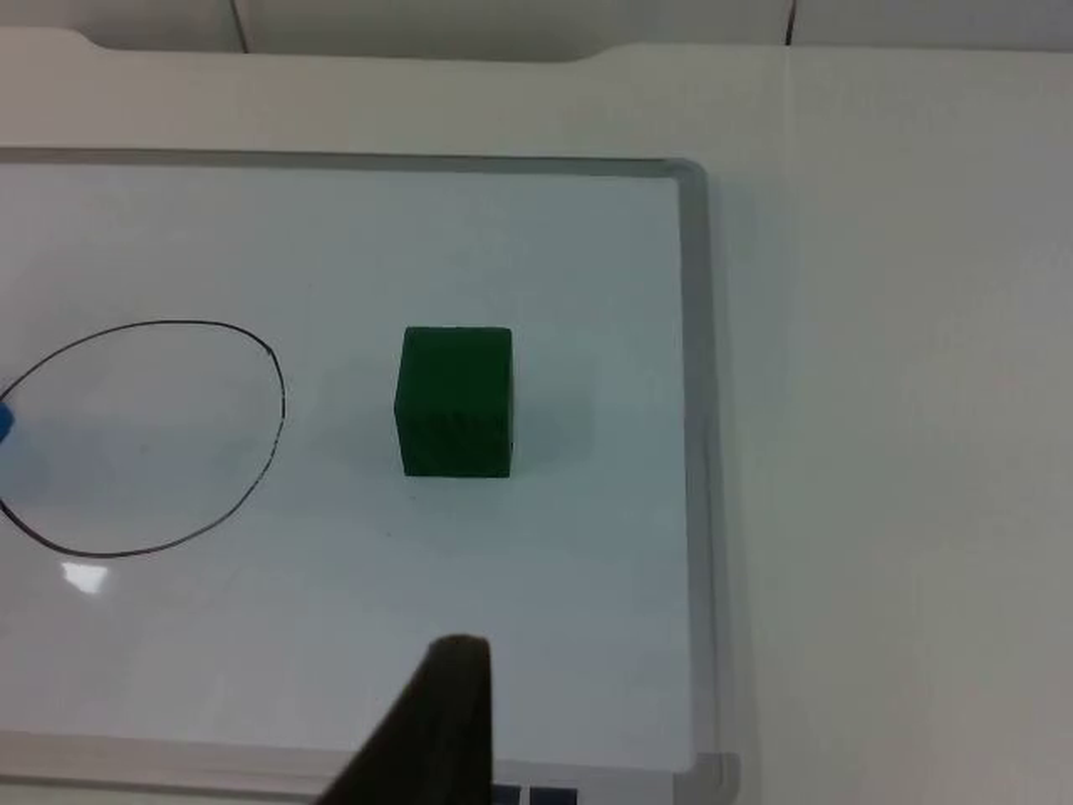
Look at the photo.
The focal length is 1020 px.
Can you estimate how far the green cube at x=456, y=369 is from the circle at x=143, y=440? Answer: 16.5 centimetres
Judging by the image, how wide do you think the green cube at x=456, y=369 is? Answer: 5.0 centimetres
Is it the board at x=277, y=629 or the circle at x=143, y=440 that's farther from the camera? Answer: The circle
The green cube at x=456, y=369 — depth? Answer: 44.6 centimetres
